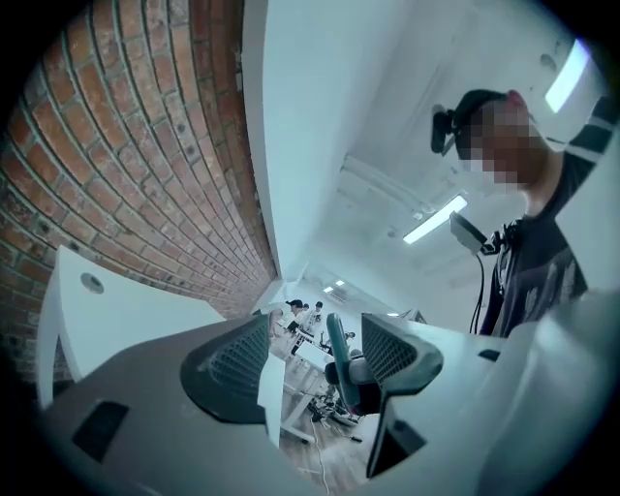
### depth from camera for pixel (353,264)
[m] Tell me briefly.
Along the camera's viewing axis, pixel (353,264) is 3.03 meters out.

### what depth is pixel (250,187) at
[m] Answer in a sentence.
From where the picture was taken, pixel (250,187) is about 0.75 meters away.

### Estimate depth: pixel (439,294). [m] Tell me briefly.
The camera is separated from pixel (439,294) by 3.01 meters.

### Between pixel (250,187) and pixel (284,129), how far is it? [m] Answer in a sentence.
The actual distance between pixel (284,129) and pixel (250,187) is close to 0.37 meters.

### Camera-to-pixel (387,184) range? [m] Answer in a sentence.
From the look of it, pixel (387,184) is 1.61 meters from the camera.

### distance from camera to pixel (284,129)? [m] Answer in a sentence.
In this image, the depth of pixel (284,129) is roughly 0.51 meters.

